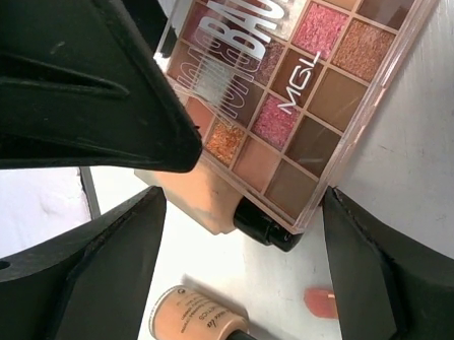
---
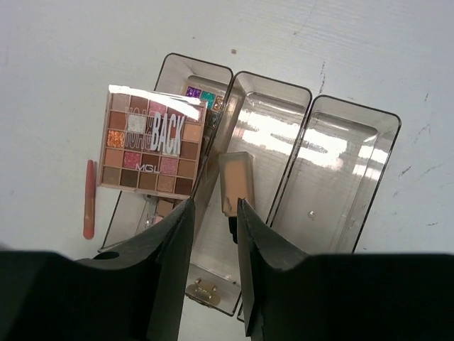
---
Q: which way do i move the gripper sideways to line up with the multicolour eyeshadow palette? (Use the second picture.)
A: Left
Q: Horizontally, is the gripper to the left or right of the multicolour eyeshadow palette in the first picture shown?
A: Left
